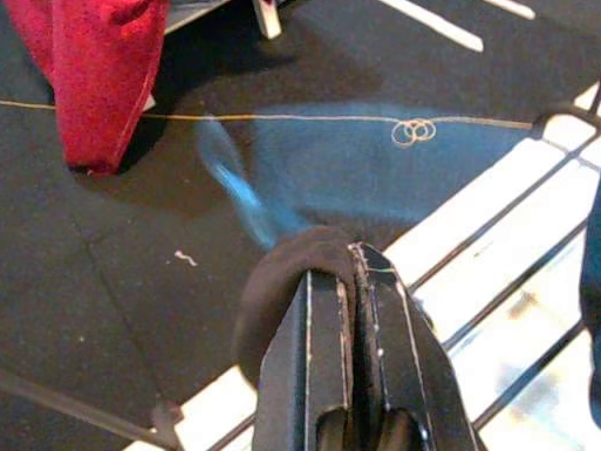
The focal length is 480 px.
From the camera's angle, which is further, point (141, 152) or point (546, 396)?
point (141, 152)

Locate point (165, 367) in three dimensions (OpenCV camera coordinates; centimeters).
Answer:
(-25.5, 26.8, 91.3)

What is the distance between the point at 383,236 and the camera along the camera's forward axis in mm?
999

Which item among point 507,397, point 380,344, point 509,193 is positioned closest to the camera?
point 380,344

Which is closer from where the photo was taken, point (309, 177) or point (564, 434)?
point (564, 434)

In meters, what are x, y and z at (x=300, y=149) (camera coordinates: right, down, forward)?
(-0.001, -0.186, 1.155)

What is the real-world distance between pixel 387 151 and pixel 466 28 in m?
0.507

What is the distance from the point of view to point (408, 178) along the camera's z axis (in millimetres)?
1063

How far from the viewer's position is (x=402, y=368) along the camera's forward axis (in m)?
0.070

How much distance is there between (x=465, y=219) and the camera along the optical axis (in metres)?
0.987

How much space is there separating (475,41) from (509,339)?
0.821m

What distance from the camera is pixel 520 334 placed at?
2.917ft

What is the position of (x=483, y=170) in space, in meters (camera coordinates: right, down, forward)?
(0.405, -0.122, 1.043)

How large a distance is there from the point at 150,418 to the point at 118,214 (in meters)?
0.477

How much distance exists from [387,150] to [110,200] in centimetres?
67.3

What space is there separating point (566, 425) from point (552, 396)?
0.049 metres

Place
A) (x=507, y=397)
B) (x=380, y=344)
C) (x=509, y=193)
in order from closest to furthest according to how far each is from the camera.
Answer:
1. (x=380, y=344)
2. (x=507, y=397)
3. (x=509, y=193)

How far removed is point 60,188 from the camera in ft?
3.912

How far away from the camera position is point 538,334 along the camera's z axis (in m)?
0.882

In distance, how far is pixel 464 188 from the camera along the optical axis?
1028mm

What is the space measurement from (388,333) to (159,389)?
90.9 centimetres

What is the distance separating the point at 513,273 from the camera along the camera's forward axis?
91.9 centimetres

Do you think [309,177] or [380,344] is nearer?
[380,344]
